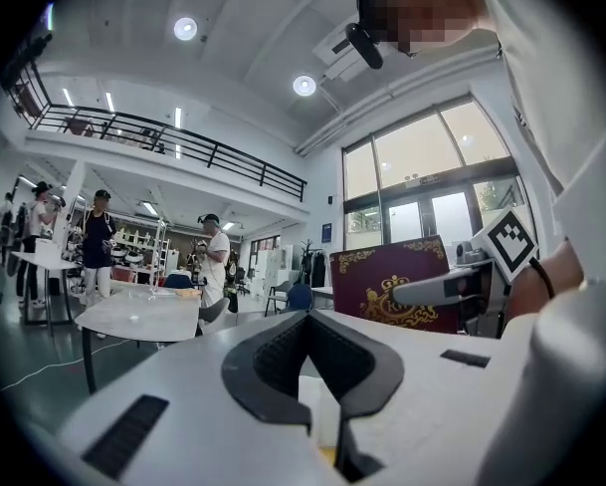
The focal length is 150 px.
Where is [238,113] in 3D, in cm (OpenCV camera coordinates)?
(-175.1, -348.7, 307.4)

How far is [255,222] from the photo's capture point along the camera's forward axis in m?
5.390

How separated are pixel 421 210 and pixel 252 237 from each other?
661.0cm

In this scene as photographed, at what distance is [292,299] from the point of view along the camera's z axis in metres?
2.474

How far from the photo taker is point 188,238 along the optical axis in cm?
616.7

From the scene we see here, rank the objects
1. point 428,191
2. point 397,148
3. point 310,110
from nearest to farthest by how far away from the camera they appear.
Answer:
point 428,191, point 397,148, point 310,110

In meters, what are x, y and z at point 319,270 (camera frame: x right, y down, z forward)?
(0.350, 0.570, 3.078)

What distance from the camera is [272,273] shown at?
4330 millimetres

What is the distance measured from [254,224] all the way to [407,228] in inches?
202.98

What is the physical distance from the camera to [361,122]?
299.8cm

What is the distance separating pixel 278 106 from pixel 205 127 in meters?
2.305

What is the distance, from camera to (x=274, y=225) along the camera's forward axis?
215.60 inches

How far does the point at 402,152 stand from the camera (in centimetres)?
262.2

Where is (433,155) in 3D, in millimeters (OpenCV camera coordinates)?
(2550, -1681, 2115)

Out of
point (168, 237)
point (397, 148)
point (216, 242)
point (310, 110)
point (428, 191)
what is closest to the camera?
point (216, 242)

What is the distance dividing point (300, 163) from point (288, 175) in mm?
855

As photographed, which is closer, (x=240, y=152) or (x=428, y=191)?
(x=428, y=191)

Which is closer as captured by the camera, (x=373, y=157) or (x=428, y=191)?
(x=428, y=191)

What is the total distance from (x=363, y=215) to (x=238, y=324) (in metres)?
3.391

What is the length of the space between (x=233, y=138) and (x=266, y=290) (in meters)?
4.338

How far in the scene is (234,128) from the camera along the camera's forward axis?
3.175 m

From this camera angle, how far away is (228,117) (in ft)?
10.032

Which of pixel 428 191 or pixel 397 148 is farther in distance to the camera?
pixel 397 148
